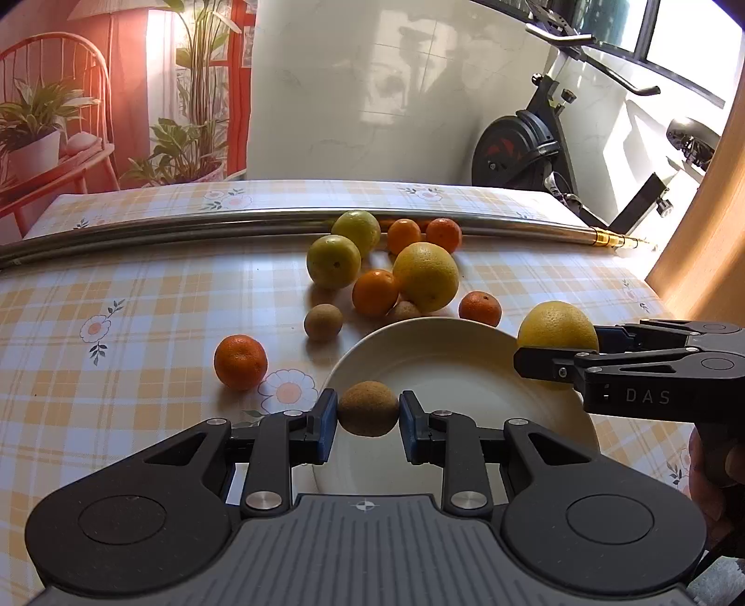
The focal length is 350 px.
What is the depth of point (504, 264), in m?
0.386
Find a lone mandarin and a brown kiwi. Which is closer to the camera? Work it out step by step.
Lone mandarin: at (241, 362), depth ≈ 20.4 cm
Brown kiwi: at (368, 408), depth ≈ 13.8 cm
Depths: 13.8 < 20.4
Closer to the camera: brown kiwi
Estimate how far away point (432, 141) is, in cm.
143.0
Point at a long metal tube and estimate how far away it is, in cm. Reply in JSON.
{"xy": [186, 224], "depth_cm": 31.0}
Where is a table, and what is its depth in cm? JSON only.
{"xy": [140, 289], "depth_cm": 26.7}
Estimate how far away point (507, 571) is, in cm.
4.1
